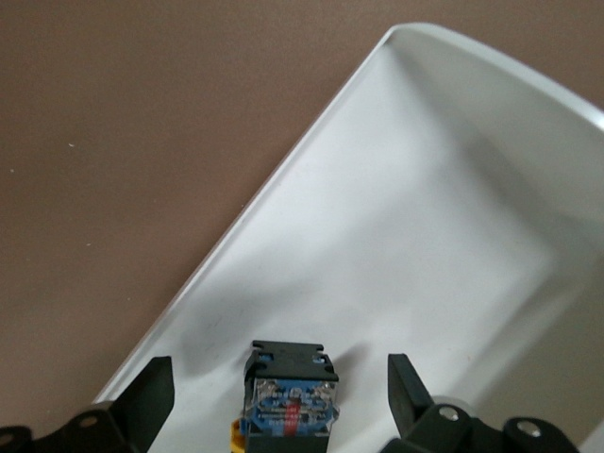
lens-to-pixel 220,400 distance:
0.166 meters.
white drawer floor position in the image:
426,246
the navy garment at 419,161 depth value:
Not found.
Euclidean distance pixel 477,323 to pixel 230,402:
0.124 meters.
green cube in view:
False.
